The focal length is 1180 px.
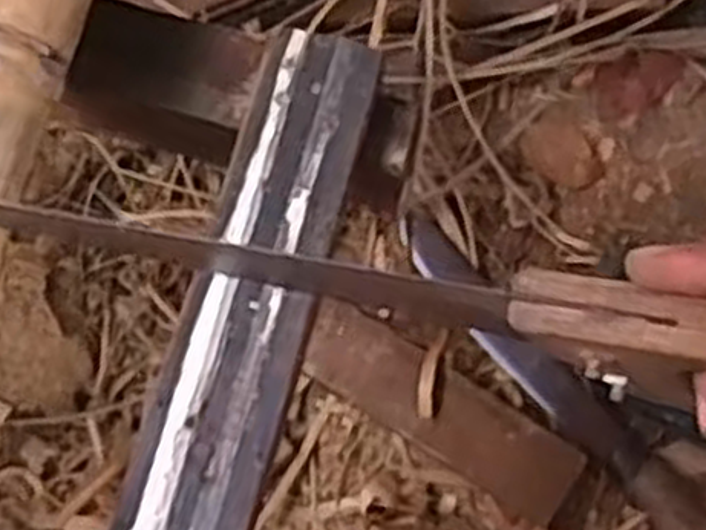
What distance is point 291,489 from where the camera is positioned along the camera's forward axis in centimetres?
81.8

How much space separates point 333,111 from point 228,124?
48mm

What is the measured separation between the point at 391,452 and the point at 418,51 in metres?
0.282

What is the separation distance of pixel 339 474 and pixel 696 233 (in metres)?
0.306

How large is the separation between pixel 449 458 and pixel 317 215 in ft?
1.174

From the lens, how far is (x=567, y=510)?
80.5 cm

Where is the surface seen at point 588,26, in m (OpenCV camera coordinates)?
(0.169, -0.170, 0.852)

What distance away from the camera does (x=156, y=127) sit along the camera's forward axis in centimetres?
52.5

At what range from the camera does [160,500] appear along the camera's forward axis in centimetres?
44.9

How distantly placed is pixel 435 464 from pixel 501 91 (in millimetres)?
271

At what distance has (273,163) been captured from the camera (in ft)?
1.581

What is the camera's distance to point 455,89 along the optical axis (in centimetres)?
83.0

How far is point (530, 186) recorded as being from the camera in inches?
33.50

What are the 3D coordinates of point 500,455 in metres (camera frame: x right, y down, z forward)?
(0.098, 0.127, 0.786)

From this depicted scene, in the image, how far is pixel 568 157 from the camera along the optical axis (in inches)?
33.85

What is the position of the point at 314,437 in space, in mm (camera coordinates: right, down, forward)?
(-27, 121, 827)

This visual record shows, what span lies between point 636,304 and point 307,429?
514 millimetres

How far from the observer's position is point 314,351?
0.807 metres
